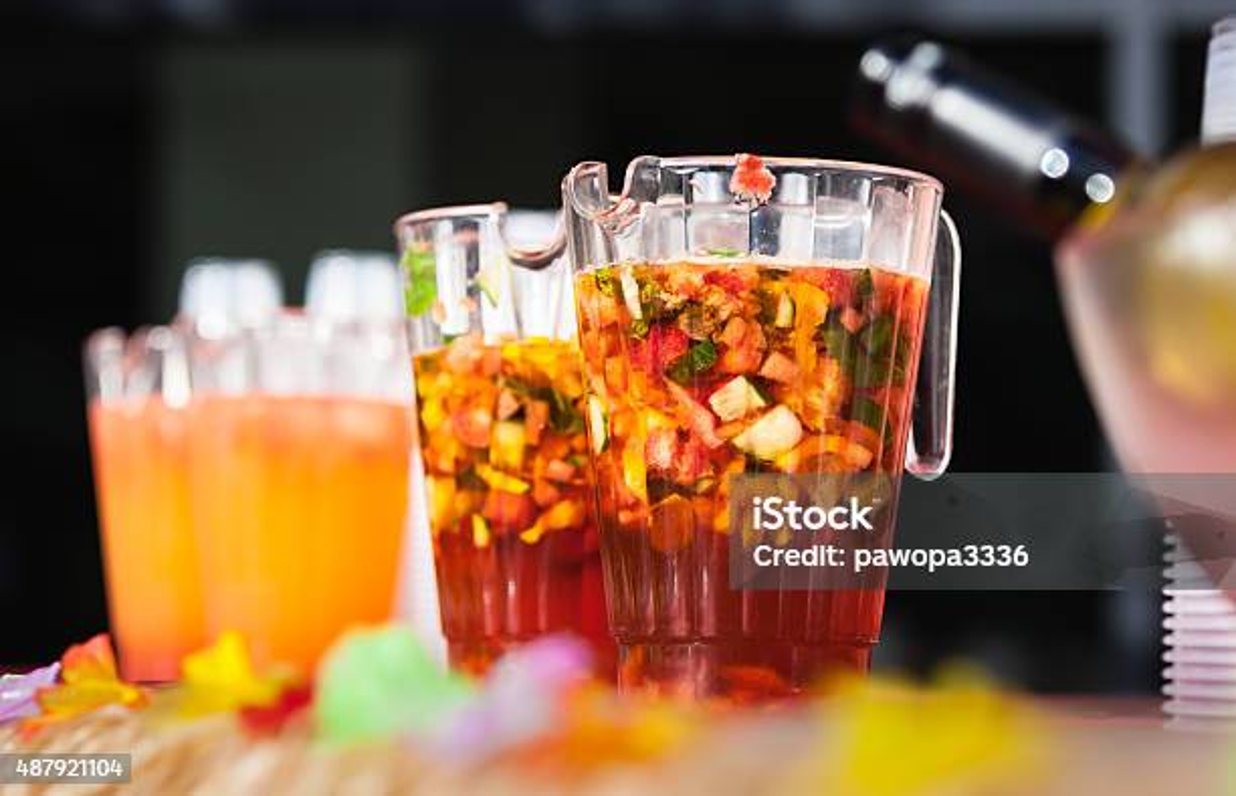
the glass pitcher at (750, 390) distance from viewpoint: 108 cm
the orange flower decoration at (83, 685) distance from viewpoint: 105 cm
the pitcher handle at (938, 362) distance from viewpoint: 117 cm
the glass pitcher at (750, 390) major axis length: 21 cm
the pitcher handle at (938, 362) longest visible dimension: 11 cm
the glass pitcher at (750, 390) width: 14 cm
